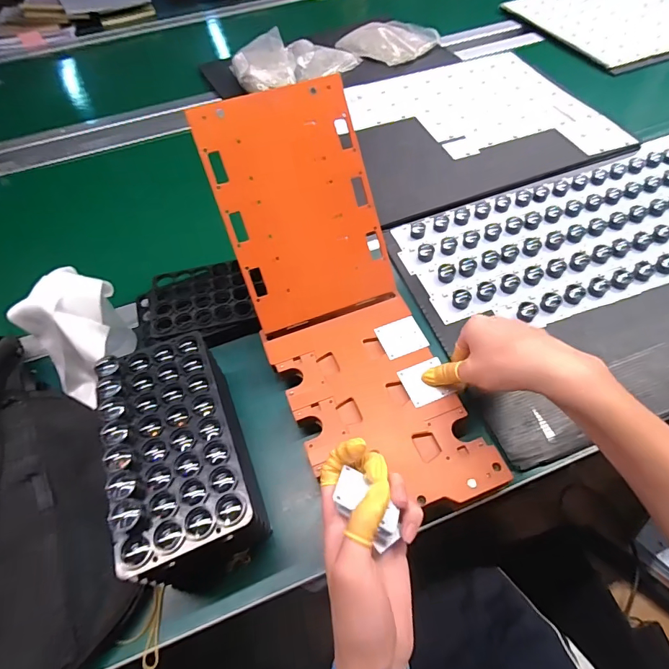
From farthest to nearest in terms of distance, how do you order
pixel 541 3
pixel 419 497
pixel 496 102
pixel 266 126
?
pixel 541 3 → pixel 496 102 → pixel 266 126 → pixel 419 497

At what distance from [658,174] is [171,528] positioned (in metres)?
0.772

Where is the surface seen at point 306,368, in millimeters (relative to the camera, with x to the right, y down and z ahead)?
(-30, 36, 446)

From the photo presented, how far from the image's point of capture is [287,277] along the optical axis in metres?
0.453

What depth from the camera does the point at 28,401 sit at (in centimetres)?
45.8

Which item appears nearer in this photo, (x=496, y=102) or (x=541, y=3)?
(x=496, y=102)

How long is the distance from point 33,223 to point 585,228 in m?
0.956

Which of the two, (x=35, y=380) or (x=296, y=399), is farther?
(x=35, y=380)

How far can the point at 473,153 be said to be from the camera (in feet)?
2.192

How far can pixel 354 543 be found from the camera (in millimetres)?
254

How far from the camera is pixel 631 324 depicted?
479 mm

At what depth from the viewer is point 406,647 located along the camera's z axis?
271 mm

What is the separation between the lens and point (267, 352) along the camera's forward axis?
457 millimetres

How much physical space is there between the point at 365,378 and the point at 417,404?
0.195 feet

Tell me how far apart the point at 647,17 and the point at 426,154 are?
0.717 m

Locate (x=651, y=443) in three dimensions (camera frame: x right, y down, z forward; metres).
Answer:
(0.225, 0.078, 0.289)

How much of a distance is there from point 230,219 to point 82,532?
0.336 meters

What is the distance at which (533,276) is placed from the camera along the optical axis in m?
0.512

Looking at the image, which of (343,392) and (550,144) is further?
(550,144)

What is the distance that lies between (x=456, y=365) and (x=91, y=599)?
0.385 meters

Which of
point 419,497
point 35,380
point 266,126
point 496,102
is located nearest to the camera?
point 419,497

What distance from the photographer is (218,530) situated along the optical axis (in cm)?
30.8

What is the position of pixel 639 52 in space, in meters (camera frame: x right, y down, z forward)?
(0.607, -0.562, 0.819)
